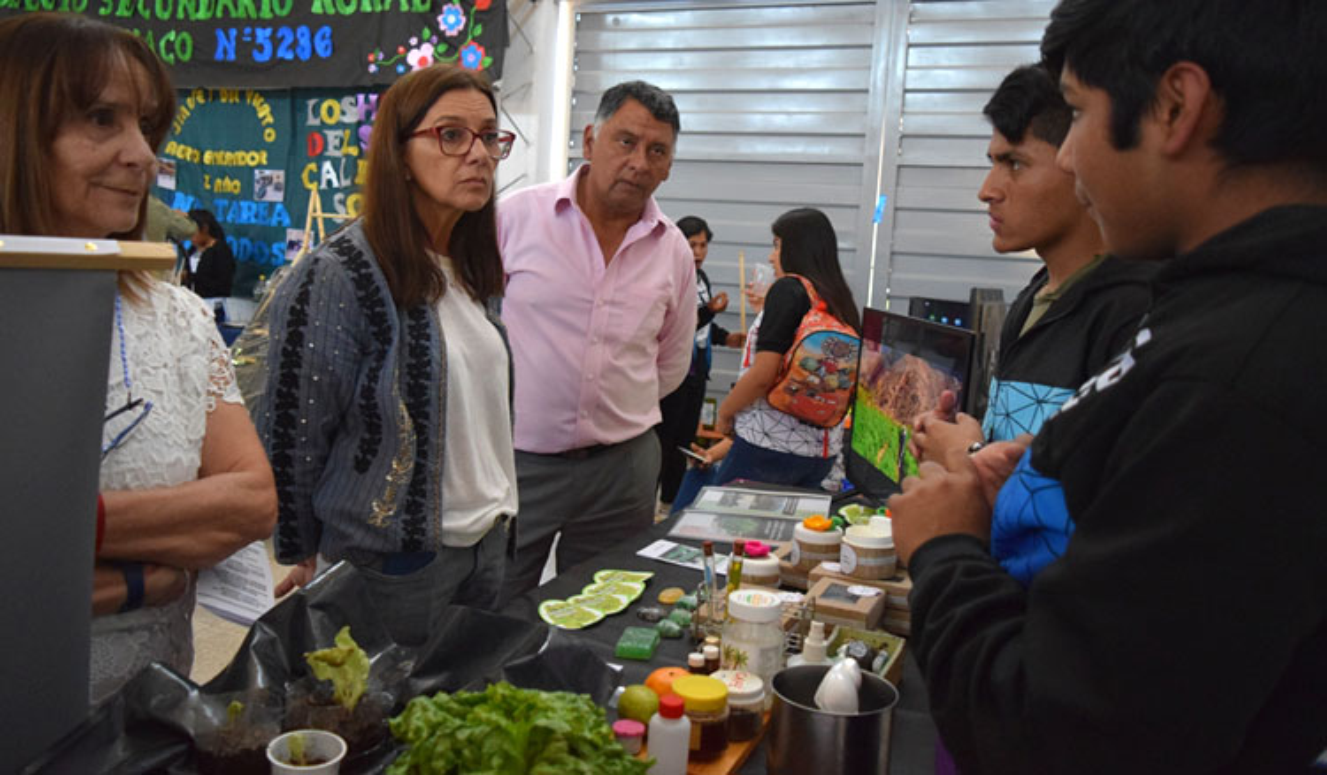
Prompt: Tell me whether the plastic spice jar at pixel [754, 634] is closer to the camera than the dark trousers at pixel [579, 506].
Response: yep

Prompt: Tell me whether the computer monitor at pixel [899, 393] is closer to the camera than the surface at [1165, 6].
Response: nope

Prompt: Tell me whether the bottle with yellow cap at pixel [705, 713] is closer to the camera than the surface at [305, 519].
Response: yep

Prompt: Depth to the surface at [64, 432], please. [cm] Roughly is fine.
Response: Its depth is about 132 cm.

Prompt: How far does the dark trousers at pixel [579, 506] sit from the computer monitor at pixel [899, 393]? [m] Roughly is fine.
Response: About 0.64 m.

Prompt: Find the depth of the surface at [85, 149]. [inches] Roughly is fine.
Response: 66 in.

